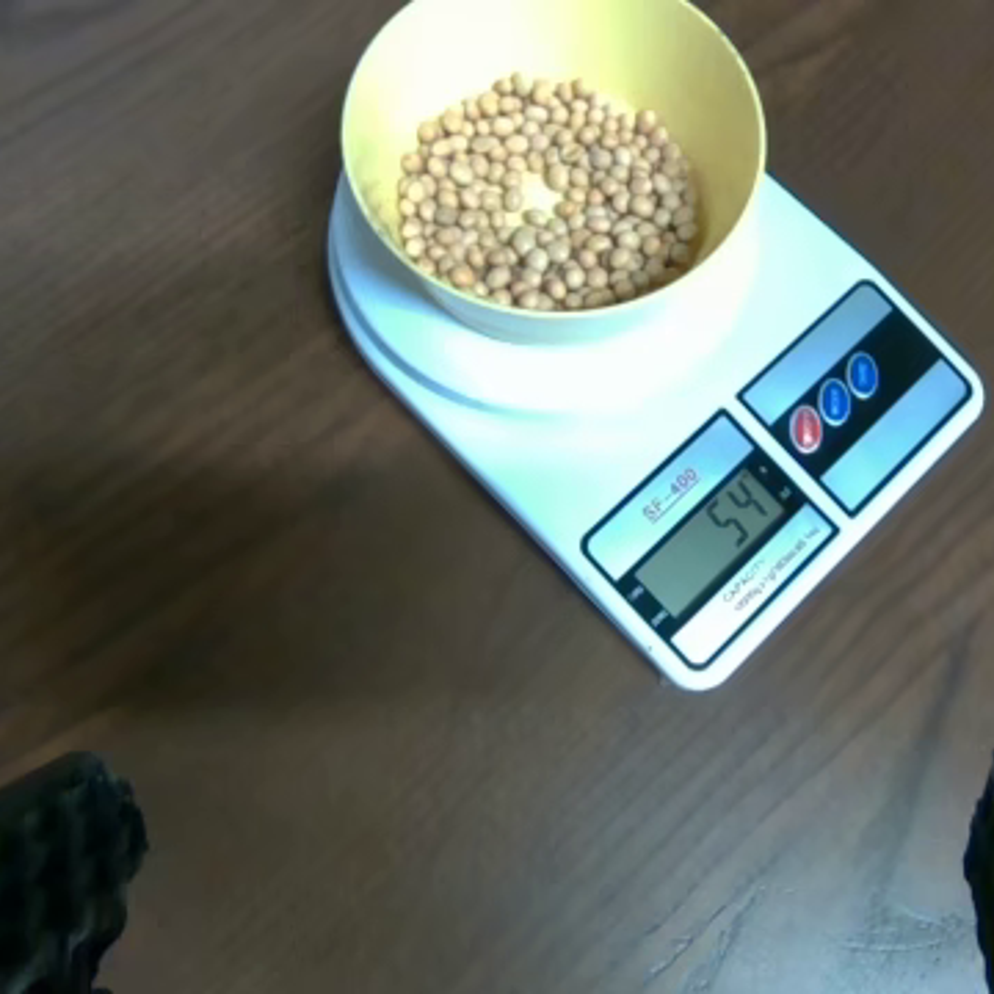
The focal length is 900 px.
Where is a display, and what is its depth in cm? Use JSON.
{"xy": [730, 523], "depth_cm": 28.7}
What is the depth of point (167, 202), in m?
0.33
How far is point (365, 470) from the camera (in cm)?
30.4
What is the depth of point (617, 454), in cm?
28.6
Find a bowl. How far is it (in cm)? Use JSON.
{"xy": [639, 45], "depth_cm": 28.2}
